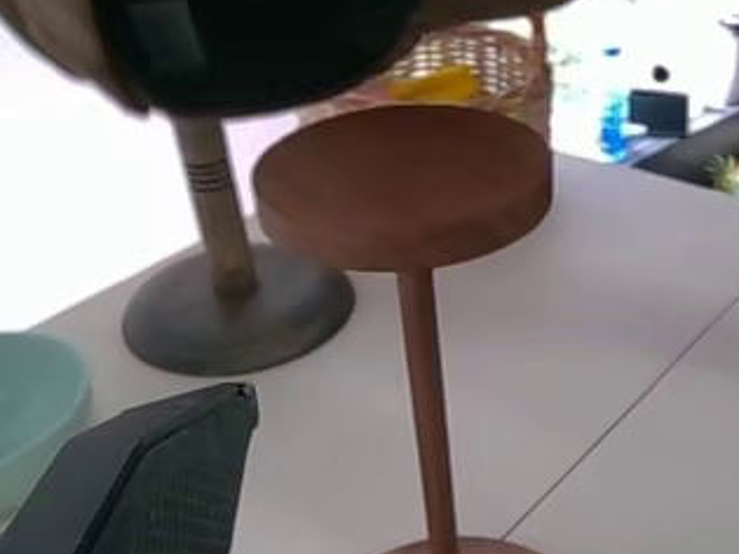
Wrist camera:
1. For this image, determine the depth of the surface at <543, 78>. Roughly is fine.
About 30 in.
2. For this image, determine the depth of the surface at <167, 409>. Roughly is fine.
About 4 in.
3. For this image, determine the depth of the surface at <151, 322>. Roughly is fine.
About 25 in.
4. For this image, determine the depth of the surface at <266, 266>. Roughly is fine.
About 26 in.
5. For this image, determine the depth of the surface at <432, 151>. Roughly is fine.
About 10 in.
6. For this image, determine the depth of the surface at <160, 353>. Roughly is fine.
About 24 in.
